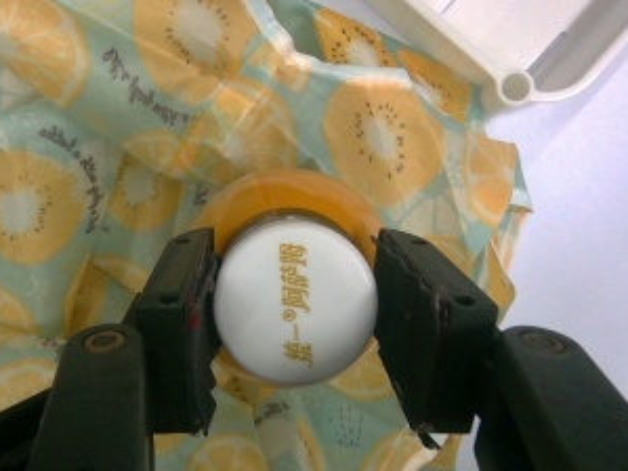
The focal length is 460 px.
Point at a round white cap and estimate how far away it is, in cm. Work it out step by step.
Location: (295, 291)
Edges: (296, 219), (296, 383)
Size in pixels = 383 − 219 = 164 px
Actual size ≈ 3.3 cm
Distance = focal length × actual size ÷ size in pixels = 460 × 3.3 ÷ 164 = 9.3 cm
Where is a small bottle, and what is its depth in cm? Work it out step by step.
Location: (295, 226)
Edges: (215, 291), (372, 261)
Size in pixels = √((372 − 215)² + (291 − 261)²) = 160 px
Actual size ≈ 3.3 cm
Distance = focal length × actual size ÷ size in pixels = 460 × 3.3 ÷ 160 = 9.5 cm
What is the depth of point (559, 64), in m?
0.227
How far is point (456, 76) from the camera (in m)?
0.222
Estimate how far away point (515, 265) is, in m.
0.244
